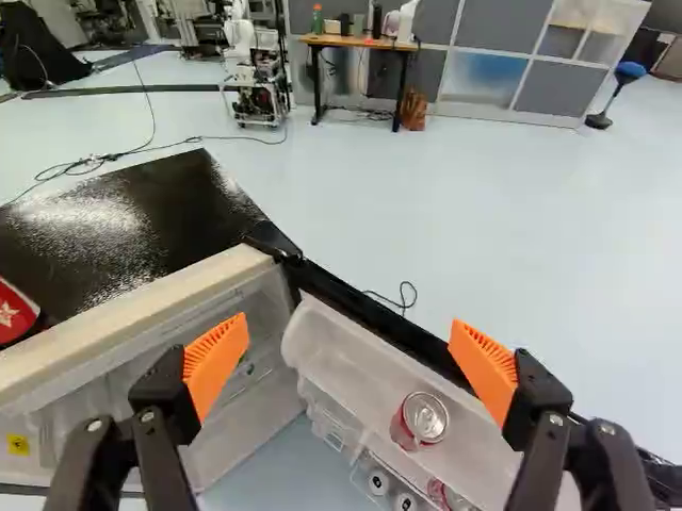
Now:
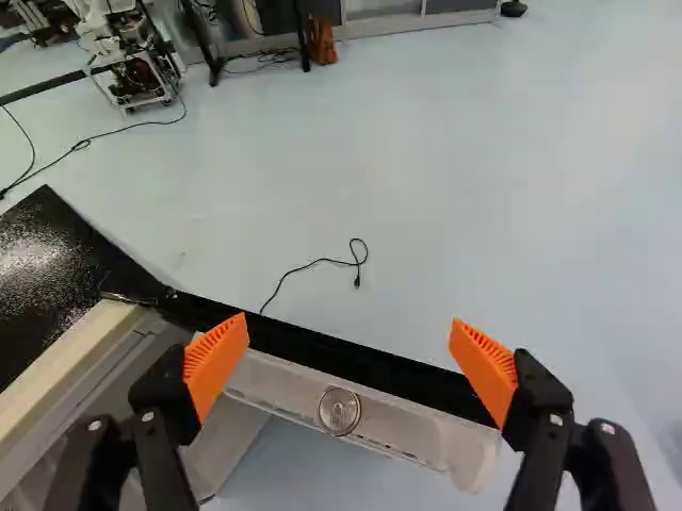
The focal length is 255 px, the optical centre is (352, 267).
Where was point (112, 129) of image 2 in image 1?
[222, 135]
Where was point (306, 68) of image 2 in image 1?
[394, 130]
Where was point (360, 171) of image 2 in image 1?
[425, 224]
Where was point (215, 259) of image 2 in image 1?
hidden
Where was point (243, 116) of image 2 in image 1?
[332, 153]
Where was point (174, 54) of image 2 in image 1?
[290, 93]
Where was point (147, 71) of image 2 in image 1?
[267, 100]
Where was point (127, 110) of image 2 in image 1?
[239, 124]
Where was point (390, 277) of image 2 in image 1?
[433, 329]
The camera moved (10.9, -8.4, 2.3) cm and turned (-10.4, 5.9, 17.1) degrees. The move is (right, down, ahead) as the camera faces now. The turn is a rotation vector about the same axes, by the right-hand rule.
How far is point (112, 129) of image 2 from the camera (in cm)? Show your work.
Match in image 1: (222, 135)
Lens distortion: too large to triangulate
Estimated depth ≈ 207.8 cm
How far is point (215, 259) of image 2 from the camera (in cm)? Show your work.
Match in image 1: hidden, so can't triangulate
Estimated depth ≈ 135.9 cm
